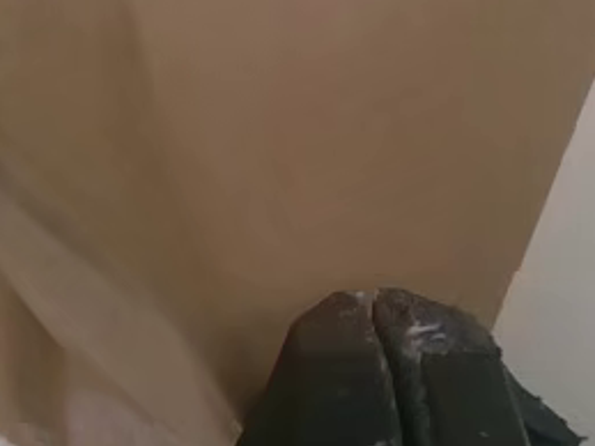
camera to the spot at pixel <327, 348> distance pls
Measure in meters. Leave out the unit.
0.077
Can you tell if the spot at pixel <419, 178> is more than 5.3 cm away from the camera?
yes
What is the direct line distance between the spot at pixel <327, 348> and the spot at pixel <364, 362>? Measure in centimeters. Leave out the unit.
0.4
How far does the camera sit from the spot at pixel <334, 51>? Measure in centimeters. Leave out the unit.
10.1
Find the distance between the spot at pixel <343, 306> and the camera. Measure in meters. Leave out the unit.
0.082
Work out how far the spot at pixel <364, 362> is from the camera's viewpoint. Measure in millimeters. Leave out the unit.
75
